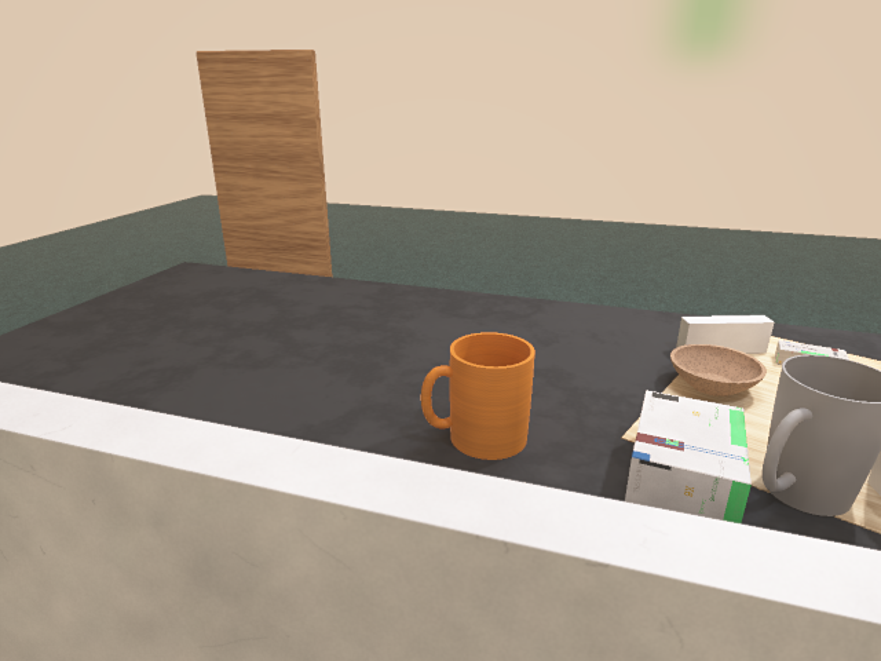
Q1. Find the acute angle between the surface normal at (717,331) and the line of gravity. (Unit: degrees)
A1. 90 degrees

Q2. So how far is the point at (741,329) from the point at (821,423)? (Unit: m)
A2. 0.326 meters

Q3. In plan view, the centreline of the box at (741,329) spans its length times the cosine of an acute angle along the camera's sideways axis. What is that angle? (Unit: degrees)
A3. 3 degrees

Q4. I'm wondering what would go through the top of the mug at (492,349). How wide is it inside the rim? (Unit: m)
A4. 0.073 meters

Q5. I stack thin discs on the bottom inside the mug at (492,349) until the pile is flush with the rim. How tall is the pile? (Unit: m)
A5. 0.092 meters

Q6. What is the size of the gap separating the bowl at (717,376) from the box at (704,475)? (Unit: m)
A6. 0.091 meters

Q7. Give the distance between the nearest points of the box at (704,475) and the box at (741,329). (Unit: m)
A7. 0.219 meters

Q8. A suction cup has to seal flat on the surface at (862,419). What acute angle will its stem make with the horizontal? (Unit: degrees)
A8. 2 degrees

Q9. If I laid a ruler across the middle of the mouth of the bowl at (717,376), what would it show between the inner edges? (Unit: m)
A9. 0.093 meters

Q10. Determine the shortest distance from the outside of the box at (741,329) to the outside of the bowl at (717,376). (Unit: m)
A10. 0.033 meters

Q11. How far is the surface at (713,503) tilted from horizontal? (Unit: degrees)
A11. 90 degrees

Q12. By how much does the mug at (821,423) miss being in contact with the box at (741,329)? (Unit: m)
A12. 0.234 meters

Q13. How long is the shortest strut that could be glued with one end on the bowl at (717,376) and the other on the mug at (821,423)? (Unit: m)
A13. 0.101 meters

